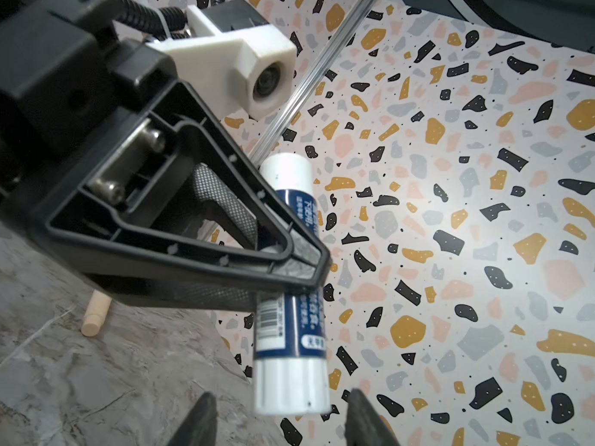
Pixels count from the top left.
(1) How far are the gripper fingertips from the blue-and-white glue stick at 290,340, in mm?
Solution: roughly 22 mm
